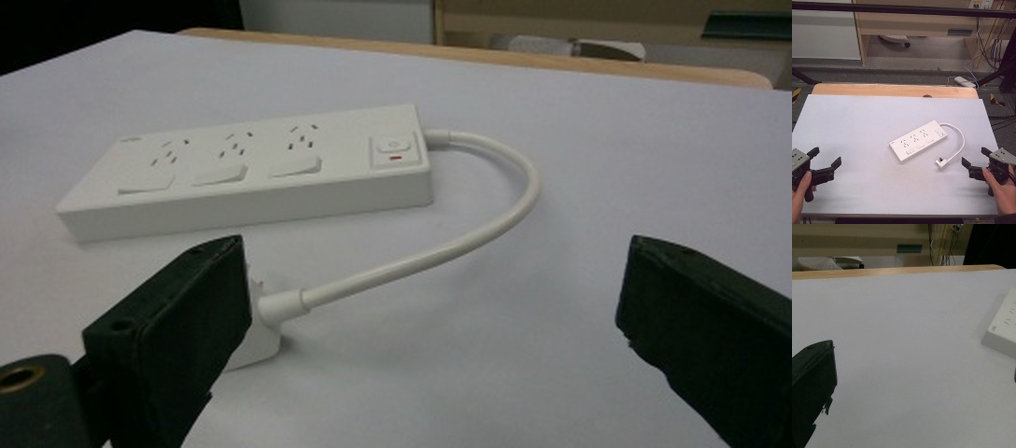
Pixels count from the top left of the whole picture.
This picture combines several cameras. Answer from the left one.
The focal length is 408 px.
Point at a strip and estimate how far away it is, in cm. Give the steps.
Pixel: (252, 168)
Opposite edges: (70, 192), (426, 153)
Apparent size = sqrt((426 - 70)**2 + (192 - 153)**2) = 358 px
Real size ~ 21.2 cm
Depth = focal length * real size / apparent size = 408 * 21.2 / 358 = 24.2 cm
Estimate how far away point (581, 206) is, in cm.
22.3
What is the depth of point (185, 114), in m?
0.370
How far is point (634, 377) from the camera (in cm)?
14.7
